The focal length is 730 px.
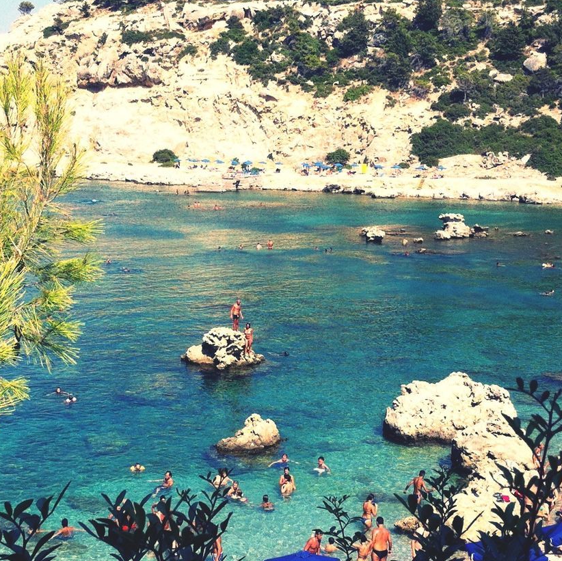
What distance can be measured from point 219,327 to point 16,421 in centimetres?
1142

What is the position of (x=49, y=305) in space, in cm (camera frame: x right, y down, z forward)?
(-385, 42, 1201)

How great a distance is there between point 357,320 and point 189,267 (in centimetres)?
1706

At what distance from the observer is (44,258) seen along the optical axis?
1247 cm

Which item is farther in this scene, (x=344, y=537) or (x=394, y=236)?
(x=394, y=236)

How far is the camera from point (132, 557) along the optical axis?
195 inches

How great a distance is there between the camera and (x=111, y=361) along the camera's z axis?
3375 centimetres

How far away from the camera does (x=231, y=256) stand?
58189 mm

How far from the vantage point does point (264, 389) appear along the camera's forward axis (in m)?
30.9

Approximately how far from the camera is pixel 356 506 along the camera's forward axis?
21.5 m

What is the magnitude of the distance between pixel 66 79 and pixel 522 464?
1794cm

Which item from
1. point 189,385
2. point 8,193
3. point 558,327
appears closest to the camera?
point 8,193

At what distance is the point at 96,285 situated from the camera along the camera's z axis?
160 ft

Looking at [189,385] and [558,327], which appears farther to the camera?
[558,327]

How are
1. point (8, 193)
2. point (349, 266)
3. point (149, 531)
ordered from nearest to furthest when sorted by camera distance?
point (149, 531) < point (8, 193) < point (349, 266)

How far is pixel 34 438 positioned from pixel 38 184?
1609 centimetres

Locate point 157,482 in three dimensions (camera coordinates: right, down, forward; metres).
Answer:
(-3.81, 6.23, 22.33)

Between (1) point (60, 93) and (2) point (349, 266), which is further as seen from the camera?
(2) point (349, 266)

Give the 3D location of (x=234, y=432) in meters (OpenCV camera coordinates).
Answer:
(-1.69, 5.56, 26.41)

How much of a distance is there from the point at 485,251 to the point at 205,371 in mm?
35931

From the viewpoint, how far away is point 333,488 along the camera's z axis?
22.5 meters

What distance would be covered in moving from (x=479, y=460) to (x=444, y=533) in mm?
18281

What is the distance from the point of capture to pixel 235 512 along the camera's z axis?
21.5 m
